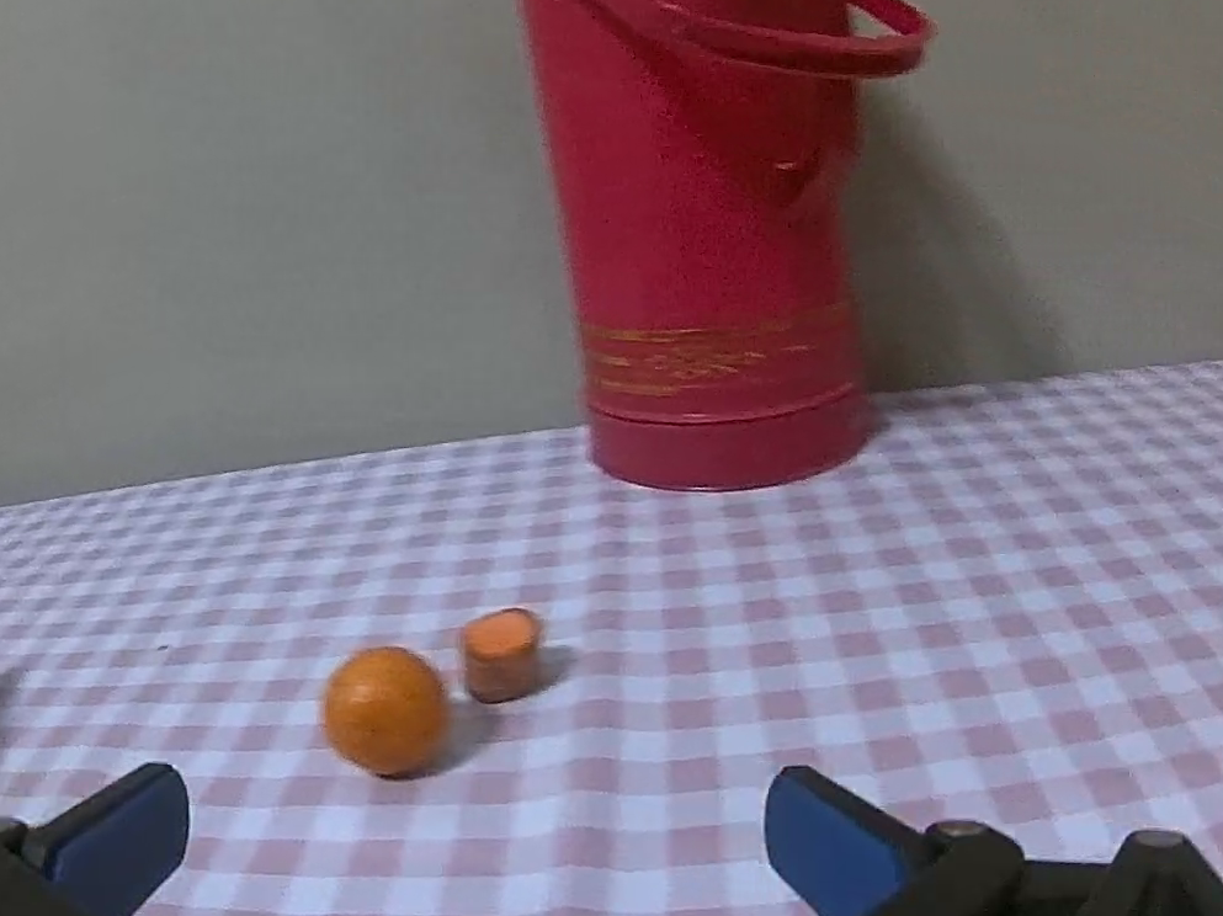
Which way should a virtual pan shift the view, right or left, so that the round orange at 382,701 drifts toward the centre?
Left.
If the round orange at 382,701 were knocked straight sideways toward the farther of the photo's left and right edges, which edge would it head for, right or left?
Right.
